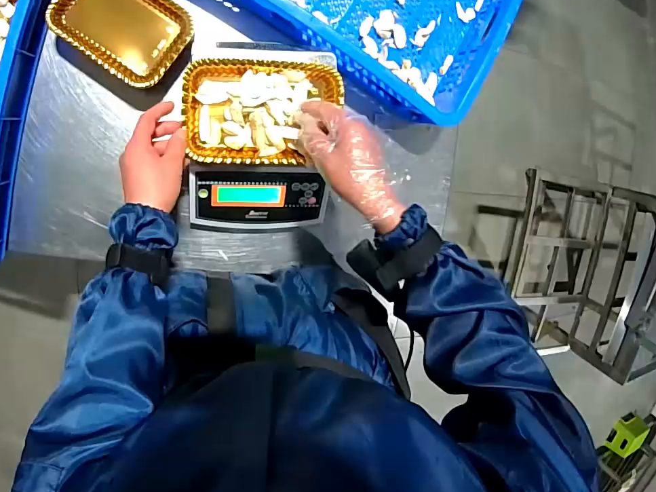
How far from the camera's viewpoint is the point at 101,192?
536 millimetres

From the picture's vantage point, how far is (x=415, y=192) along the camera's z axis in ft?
2.21

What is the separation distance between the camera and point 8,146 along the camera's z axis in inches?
17.30

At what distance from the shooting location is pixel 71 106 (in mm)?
487

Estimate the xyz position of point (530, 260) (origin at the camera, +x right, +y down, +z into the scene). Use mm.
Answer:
(887, 82, 1666)

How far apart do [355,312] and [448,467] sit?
0.28 metres

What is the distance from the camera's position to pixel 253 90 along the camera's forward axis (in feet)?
1.47

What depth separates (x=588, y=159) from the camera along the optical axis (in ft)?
5.56

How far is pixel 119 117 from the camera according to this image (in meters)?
0.51

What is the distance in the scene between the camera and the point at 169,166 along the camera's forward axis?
1.290ft

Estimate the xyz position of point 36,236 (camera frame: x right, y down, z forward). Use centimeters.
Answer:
(-43.5, -0.4, 52.0)

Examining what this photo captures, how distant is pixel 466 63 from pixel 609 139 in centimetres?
162.7

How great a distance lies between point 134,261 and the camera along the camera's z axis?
13.77 inches

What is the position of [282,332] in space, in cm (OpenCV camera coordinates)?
(-4.5, 9.0, 42.5)
